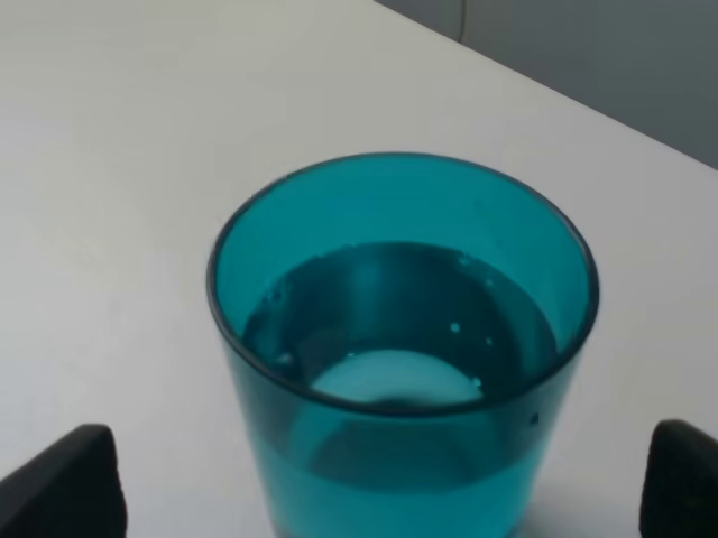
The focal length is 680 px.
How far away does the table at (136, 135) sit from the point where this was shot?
~30.8 cm
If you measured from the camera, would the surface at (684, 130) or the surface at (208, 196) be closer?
the surface at (208, 196)
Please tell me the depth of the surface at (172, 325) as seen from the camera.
~22.9 cm
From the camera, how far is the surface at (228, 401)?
~20.7 cm
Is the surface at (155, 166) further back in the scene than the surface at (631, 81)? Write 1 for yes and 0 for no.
0
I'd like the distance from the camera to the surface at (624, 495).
~18.6 cm
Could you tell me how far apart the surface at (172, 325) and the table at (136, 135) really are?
~11.8 cm
